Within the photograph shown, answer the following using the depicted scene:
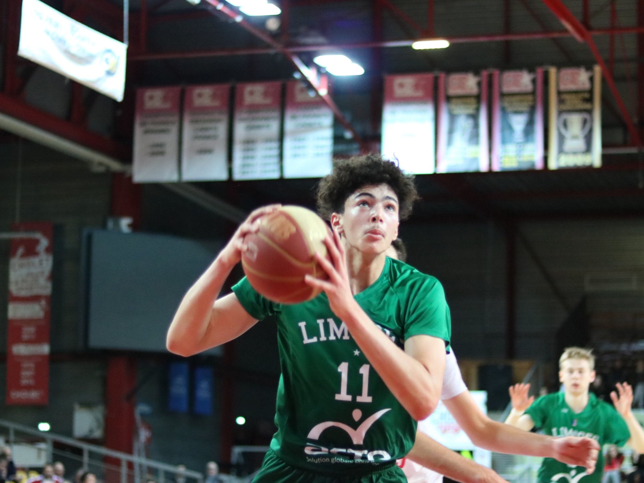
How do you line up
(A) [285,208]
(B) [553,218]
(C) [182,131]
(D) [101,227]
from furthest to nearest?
(B) [553,218], (D) [101,227], (C) [182,131], (A) [285,208]

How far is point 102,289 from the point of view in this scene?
24986 millimetres

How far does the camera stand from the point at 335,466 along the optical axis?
12.8 ft

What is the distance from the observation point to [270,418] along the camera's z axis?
1275 inches

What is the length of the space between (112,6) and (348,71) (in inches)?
280

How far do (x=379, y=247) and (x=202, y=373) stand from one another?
2487 centimetres

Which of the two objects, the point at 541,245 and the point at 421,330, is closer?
the point at 421,330

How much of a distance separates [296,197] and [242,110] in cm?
980

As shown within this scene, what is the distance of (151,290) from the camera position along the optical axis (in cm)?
2552

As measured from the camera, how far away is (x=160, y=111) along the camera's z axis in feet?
73.2

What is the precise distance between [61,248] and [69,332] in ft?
6.70

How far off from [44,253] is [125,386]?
147 inches

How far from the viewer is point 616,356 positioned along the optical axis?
2860 cm

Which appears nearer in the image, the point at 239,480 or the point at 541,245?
the point at 239,480

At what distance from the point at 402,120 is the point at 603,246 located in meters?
13.1

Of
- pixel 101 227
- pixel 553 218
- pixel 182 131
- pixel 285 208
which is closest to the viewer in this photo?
pixel 285 208

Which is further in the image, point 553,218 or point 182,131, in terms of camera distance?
point 553,218

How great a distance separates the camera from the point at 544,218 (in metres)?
32.2

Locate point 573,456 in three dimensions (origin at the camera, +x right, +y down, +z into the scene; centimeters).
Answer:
(98, 84, 418)

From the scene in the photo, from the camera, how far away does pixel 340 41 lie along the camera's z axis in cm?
2462

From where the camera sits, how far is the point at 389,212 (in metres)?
4.06

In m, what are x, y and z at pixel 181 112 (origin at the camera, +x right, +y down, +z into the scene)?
(-2.91, -2.67, 22.19)

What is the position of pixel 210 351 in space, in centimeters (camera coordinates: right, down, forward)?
(-284, 280, 2729)
